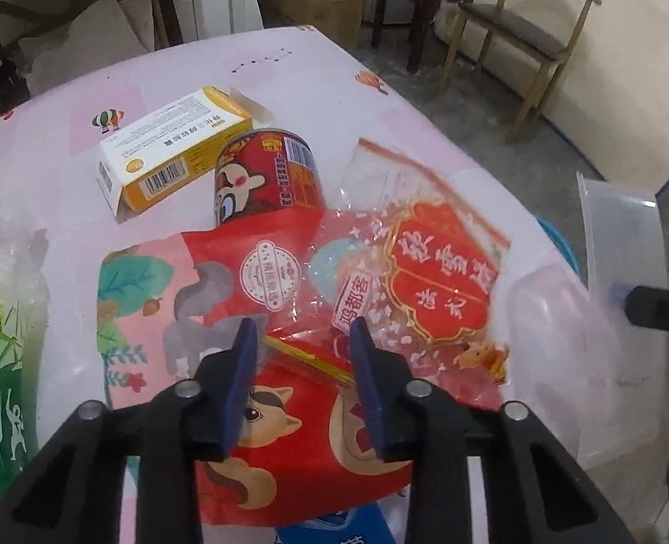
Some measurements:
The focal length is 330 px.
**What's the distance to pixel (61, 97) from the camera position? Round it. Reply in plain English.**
Depth: 29 centimeters.

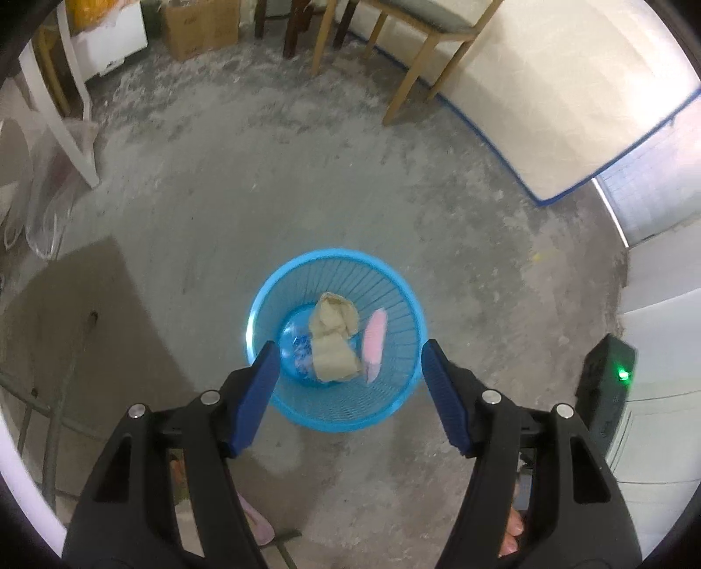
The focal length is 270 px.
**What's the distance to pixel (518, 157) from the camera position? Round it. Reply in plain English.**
Depth: 86 centimeters.

